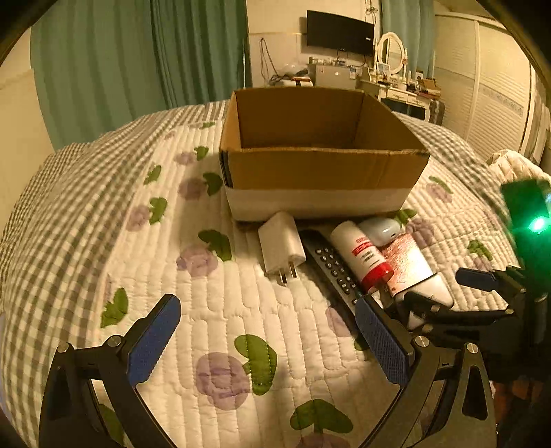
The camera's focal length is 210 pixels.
Which is farther away in this picture, the point at (x=144, y=332) or the point at (x=177, y=276)? Reply in plain English.
The farther one is the point at (x=177, y=276).
How far away from the viewer does the point at (x=167, y=256) sit? Use cm. Reply in plain English.
Depth: 19.9 centimeters.
Checking: how far is the point at (x=308, y=210) from my camera right now? Use cm. Reply in plain English.
The depth is 21.4 centimeters.
In three-dimensional space, how far apart are the point at (x=167, y=256) and the point at (x=235, y=296)? Use cm. Reply in plain English.
Looks like 8.4 centimeters.
Judging from the image, how far is the point at (x=144, y=332) from the point at (x=177, y=276)? Use cm. Reply in plain English.
Estimated: 12.1 centimeters.
camera to the point at (x=295, y=273) distance pls
Use cm. Reply in plain English.
Maybe 19.8 centimeters.
